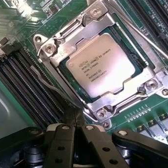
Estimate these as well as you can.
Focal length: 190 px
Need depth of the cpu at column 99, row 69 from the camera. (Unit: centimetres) 15.2
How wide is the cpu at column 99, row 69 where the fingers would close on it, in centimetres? 4.3
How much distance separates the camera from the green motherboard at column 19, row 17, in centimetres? 16.5
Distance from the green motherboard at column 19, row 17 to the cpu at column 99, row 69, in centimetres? 8.0
